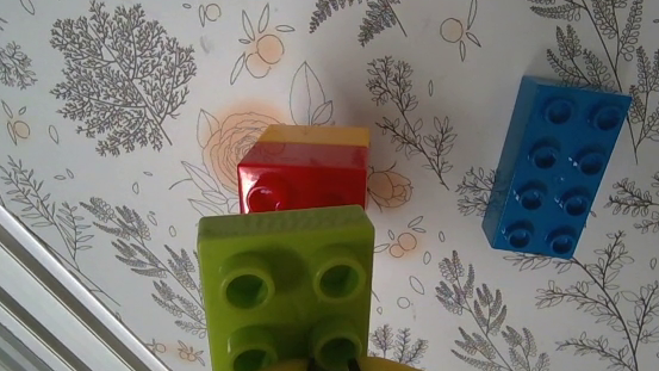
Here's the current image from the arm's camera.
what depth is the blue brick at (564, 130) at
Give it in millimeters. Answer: 159
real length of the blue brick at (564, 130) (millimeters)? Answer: 62
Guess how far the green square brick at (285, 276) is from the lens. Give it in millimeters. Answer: 85
